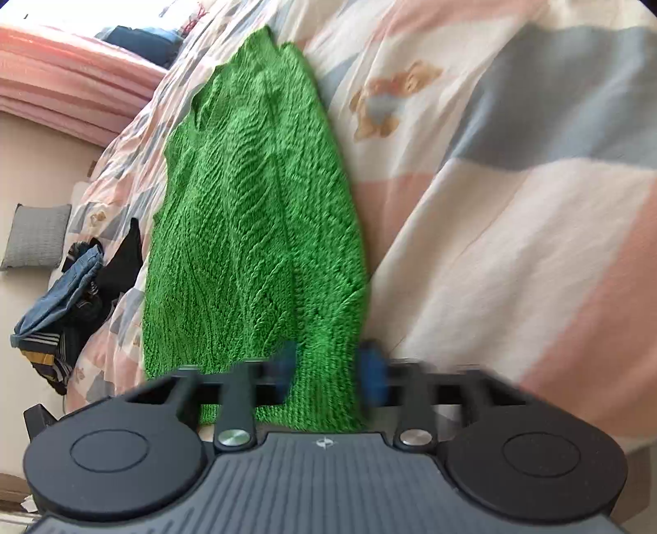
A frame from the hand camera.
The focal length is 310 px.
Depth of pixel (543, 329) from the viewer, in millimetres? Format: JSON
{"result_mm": 101}

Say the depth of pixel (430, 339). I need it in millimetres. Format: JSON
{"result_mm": 136}

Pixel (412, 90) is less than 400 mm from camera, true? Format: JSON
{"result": true}

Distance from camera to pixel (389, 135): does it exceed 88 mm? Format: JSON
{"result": true}

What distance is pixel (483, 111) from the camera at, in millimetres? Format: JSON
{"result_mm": 134}

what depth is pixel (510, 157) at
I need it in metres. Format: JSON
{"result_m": 0.13}

